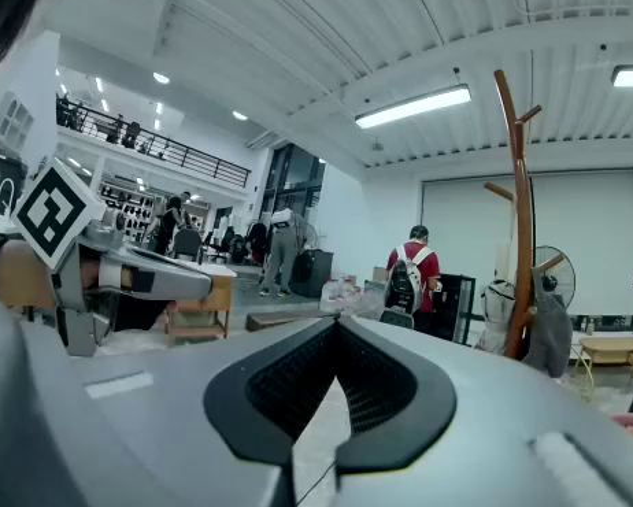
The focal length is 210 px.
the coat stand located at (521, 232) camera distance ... 33 centimeters.
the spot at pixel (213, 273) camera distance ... 194 centimeters.
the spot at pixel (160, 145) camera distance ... 563 centimeters.
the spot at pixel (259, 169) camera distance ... 713 centimeters.
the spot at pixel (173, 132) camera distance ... 563 centimeters.
